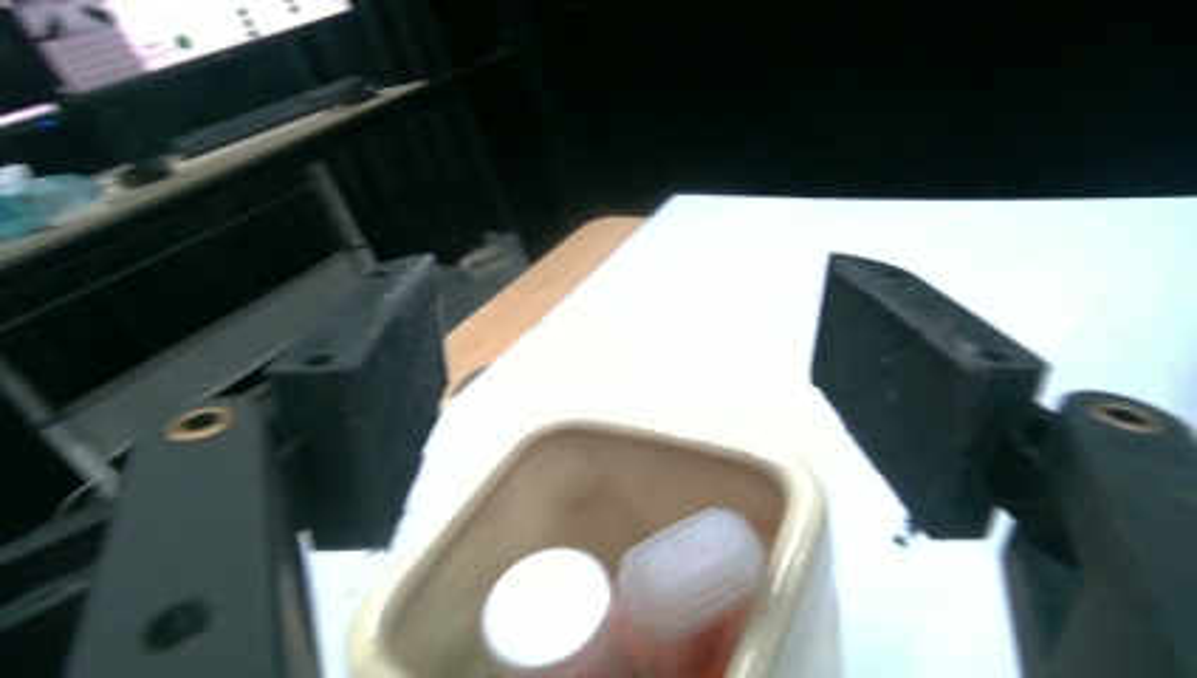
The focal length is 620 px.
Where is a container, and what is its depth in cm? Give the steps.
Position in the image: (693, 572)
Endpoints: (619, 593), (755, 593)
Size in the image = 755 - 619 = 136 px
Physical size: about 2.3 cm
Distance from the camera = focal length * physical size / size in the image = 620 * 2.3 / 136 = 10.5 cm
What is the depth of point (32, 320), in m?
1.164
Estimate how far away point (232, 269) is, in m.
1.470
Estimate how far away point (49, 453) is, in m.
1.211
